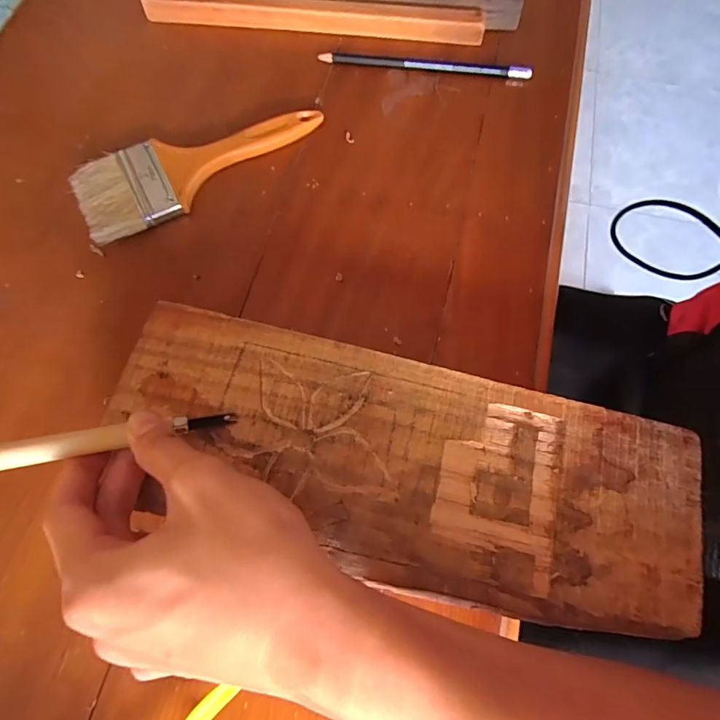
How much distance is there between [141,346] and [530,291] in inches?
9.93

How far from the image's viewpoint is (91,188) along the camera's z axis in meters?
0.307

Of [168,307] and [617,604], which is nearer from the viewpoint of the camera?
[617,604]

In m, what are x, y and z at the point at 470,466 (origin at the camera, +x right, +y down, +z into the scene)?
(0.057, 0.056, 0.221)

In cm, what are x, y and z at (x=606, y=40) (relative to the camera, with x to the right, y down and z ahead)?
(77.3, -100.2, 133.3)

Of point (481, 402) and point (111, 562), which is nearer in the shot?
point (111, 562)

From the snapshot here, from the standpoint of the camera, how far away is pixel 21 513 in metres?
0.252

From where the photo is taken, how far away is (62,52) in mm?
369

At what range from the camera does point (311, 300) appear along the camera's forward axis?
0.972 feet

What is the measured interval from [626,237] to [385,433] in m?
1.260

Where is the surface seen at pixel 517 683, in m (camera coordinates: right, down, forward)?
(0.056, 0.116, 0.153)

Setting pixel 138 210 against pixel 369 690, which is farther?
pixel 138 210

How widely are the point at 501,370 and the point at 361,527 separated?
0.460 ft

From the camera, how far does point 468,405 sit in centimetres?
23.0

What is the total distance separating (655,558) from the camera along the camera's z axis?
0.207 m

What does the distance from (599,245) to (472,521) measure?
1138 mm

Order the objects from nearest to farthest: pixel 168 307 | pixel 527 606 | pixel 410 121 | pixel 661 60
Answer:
pixel 527 606
pixel 168 307
pixel 410 121
pixel 661 60

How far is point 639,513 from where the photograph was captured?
0.214 meters

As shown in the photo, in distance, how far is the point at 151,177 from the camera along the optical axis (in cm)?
31.2

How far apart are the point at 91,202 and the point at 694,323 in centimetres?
49.5

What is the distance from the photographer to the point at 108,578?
5.73 inches

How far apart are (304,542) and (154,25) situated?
0.457 meters

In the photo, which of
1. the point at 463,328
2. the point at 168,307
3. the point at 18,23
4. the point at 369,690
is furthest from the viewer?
the point at 18,23
